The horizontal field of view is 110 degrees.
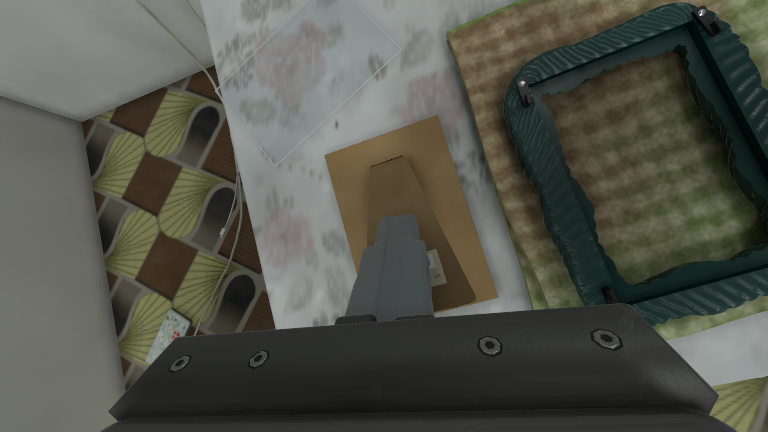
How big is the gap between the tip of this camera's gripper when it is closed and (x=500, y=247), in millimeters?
103

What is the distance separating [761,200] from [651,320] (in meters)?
0.100

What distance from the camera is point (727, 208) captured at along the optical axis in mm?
181

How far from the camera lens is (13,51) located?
0.585 metres

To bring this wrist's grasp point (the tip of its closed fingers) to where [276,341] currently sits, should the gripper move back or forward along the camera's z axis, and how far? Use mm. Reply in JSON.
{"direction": "back", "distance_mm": 86}

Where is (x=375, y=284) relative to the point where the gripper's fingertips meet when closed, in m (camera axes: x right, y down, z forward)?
(-0.012, 0.016, -0.055)

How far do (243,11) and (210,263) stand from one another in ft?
2.124

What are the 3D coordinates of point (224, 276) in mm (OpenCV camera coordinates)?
(-417, 158, 715)

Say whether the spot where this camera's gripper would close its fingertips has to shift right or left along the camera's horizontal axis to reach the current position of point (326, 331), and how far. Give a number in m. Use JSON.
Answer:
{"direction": "left", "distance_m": 0.023}

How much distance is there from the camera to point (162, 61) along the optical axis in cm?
70.9

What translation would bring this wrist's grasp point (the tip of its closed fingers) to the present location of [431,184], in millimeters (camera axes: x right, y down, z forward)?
(30, -34, 69)

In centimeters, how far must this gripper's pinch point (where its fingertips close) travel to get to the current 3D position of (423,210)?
3.1

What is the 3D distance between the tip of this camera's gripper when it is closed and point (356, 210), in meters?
0.085

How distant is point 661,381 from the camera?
4.3 centimetres

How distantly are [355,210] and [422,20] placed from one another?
0.572 feet

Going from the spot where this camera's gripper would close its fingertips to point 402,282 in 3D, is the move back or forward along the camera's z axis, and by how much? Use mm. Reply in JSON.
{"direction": "back", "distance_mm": 57}

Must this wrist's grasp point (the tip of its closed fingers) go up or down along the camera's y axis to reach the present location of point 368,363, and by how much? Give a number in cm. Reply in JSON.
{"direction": "down", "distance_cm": 2.2}

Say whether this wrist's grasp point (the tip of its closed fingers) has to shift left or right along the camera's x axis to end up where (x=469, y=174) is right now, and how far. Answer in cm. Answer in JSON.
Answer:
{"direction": "right", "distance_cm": 6.0}

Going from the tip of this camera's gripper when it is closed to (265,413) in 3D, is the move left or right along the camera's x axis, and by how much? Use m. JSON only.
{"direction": "left", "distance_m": 0.031}

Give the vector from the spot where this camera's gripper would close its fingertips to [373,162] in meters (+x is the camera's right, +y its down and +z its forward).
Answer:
(-0.018, -0.054, 0.079)
